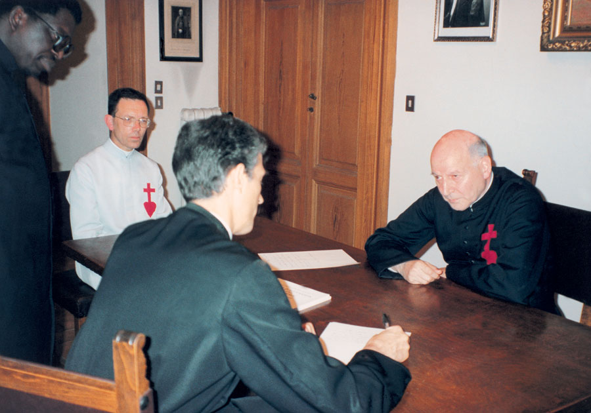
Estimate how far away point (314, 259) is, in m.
2.19
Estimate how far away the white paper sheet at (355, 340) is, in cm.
151.8
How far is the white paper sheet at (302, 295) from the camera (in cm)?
177.5
